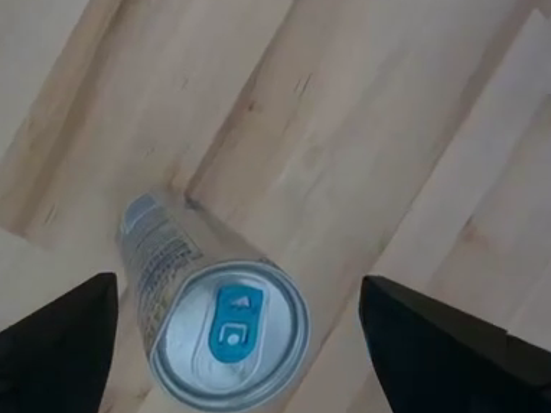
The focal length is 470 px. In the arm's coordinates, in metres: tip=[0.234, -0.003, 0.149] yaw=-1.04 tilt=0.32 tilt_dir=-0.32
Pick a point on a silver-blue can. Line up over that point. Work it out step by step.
Silver-blue can: pixel (212, 318)
Going straight down, the gripper lands at: (217, 269)
Gap right in the image ≈ -0.001 m
Gap up in the image ≈ -0.014 m
Image right, in the arm's axes = (cos(yaw), sin(yaw)) = (cos(-1.04), sin(-1.04)) = (0.506, -0.862)
Image up, in the arm's axes = (-sin(yaw), cos(yaw)) = (0.862, 0.506)
Move = gap right × image right + gap up × image up = -0.001 × (0.506, -0.862) + (-0.014) × (0.862, 0.506) = (-0.013, -0.006) m
New position = tip + move = (0.234, -0.003) + (-0.013, -0.006) = (0.221, -0.009) m
Length of the move = √((-0.013)² + (-0.006)²) = 0.014 m
Lined up already (within 0.02 m)? 0.014 < 0.02, so yes
